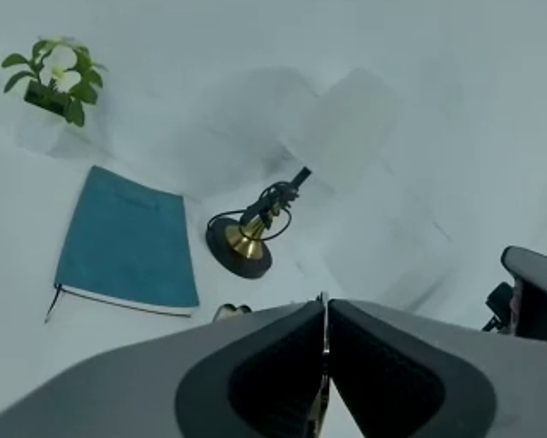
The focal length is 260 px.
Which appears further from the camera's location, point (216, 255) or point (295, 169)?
point (295, 169)

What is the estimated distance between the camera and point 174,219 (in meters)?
0.40

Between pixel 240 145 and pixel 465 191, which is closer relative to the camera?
pixel 240 145

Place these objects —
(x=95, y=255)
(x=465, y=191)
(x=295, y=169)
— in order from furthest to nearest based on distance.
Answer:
(x=465, y=191) → (x=295, y=169) → (x=95, y=255)

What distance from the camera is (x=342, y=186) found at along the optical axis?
0.37 metres

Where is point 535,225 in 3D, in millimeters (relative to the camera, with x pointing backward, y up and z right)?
(-1721, -197, 2451)

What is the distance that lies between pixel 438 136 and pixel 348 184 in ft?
1.54

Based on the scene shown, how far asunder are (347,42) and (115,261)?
0.51 m

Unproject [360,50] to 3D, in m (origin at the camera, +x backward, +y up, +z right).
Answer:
(-0.422, 0.333, 0.165)

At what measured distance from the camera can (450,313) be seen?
6.107 ft

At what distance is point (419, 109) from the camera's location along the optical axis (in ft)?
1.79

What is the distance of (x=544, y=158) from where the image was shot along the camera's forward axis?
1011 mm

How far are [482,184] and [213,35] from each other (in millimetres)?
1135

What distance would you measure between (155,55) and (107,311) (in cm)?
35.6

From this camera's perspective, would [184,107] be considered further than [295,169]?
No

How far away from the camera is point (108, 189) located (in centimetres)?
35.3

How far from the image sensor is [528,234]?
1729mm

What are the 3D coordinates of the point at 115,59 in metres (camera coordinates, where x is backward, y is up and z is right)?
(-0.337, 0.230, -0.257)

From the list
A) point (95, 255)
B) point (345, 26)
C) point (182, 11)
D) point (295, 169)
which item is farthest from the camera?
point (295, 169)

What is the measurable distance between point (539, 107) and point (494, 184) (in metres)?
0.44

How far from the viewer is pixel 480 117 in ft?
2.08

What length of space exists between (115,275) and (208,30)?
0.36 m

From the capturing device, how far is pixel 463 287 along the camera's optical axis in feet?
5.27
